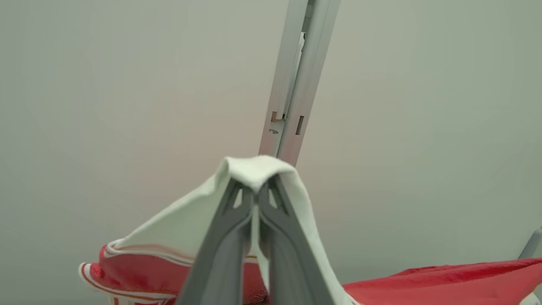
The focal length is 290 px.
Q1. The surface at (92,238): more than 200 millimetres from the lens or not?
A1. Yes.

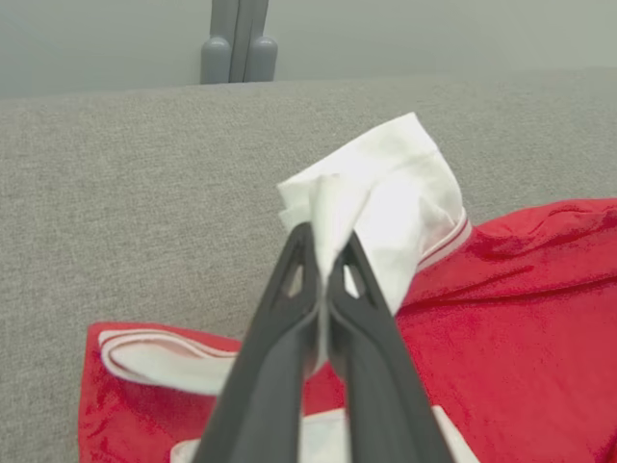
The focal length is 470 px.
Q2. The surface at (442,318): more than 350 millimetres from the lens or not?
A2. No.

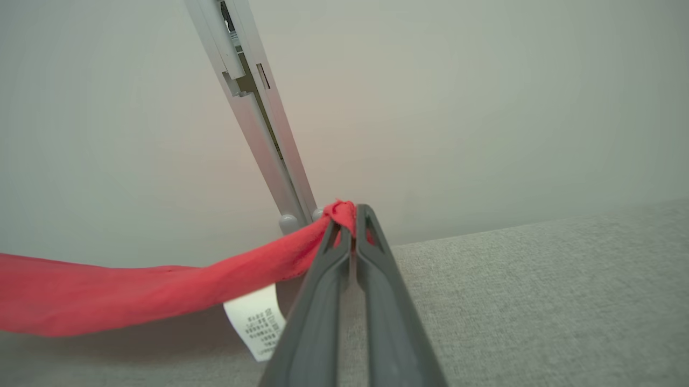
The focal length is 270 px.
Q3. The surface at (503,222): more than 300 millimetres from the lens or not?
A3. Yes.

